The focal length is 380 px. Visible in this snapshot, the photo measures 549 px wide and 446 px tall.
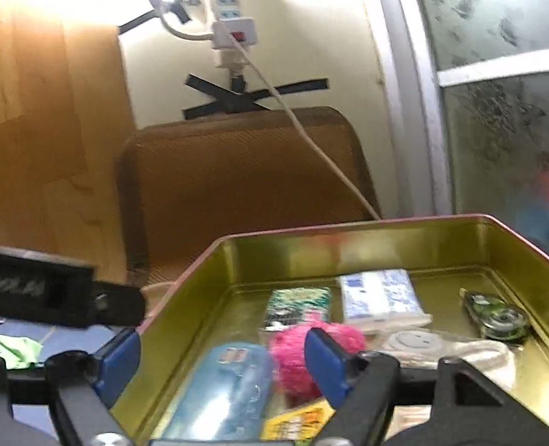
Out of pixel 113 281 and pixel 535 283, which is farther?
pixel 113 281

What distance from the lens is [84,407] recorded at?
62 millimetres

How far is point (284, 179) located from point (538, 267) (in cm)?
35.7

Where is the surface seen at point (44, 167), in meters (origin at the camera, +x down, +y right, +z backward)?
(-0.094, -0.361, -0.521)

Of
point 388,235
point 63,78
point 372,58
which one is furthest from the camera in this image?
point 372,58

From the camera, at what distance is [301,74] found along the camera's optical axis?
569mm

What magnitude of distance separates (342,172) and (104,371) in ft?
1.588

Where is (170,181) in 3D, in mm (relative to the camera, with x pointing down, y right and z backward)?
(-61, -148, -527)

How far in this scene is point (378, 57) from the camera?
22.79 inches

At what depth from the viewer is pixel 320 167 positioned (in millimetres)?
531

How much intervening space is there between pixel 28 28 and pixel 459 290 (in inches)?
28.01

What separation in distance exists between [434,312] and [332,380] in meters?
0.264

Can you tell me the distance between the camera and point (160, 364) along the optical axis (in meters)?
0.255

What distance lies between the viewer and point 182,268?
1.748ft

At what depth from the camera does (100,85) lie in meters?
0.512

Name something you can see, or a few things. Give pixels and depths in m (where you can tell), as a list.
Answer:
- green-patterned tissue pack [297,308]: 0.325 m
- pink fluffy ball [294,357]
- light blue pouch [225,391]: 0.212 m
- yellow packet [294,420]: 0.198 m
- blue-and-white tissue pack [380,300]: 0.329 m
- gold-lined tin box [424,243]: 0.379 m

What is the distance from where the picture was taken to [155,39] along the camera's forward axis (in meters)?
0.520

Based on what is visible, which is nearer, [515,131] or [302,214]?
[515,131]
